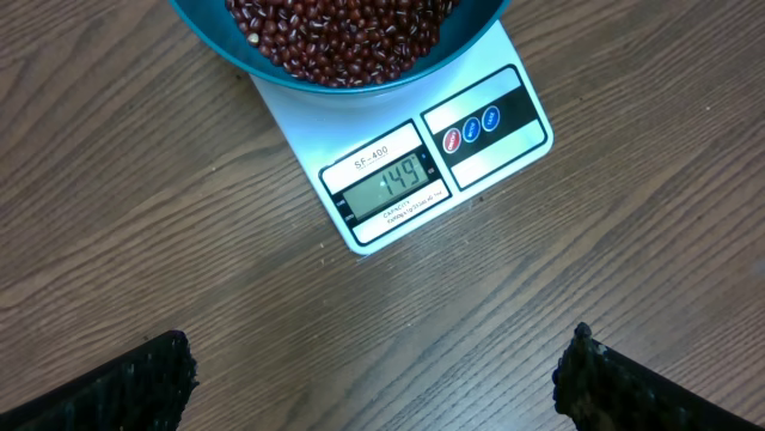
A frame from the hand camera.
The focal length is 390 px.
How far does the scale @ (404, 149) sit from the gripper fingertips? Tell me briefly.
The gap is 166 millimeters.
